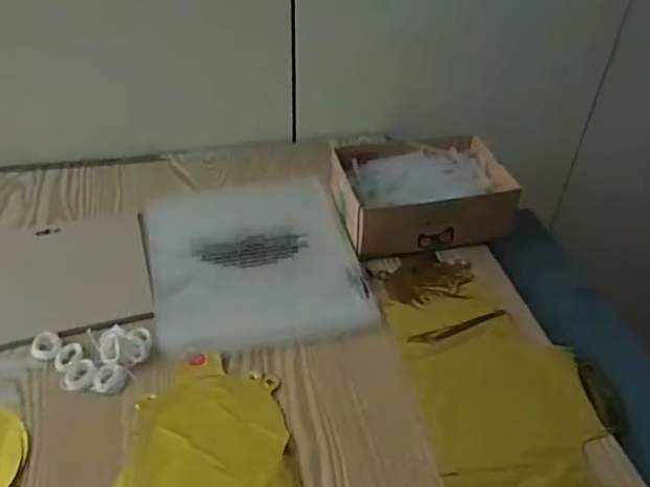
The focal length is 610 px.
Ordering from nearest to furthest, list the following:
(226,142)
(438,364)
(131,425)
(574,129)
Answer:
(131,425) < (438,364) < (226,142) < (574,129)

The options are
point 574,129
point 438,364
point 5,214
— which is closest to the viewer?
point 438,364

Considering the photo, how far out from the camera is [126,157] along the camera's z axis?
0.810 m

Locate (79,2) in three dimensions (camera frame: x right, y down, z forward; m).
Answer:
(-0.276, -0.270, 0.690)

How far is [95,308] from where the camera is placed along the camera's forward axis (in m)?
0.630

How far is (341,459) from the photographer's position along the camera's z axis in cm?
49.5

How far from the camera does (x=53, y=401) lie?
0.526 metres

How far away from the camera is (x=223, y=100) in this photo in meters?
0.806

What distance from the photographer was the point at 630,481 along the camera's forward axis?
1.617ft

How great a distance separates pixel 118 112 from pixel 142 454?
44.7cm

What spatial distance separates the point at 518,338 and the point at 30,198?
0.579 metres

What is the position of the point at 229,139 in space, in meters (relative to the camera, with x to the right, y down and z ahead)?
(-0.130, -0.142, 0.834)

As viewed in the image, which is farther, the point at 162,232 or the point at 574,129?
the point at 574,129

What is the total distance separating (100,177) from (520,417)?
57.2 cm

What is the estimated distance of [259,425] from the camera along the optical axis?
0.513 meters

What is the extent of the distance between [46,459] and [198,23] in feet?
1.664

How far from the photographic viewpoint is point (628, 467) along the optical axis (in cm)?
50.3

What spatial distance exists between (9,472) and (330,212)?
0.410 metres

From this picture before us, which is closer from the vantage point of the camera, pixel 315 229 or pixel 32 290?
pixel 32 290

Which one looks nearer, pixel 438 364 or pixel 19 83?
pixel 438 364

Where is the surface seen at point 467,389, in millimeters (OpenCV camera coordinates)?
(130, 134, 562)

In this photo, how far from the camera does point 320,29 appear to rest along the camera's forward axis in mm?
783

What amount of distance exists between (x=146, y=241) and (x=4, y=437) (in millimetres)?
251
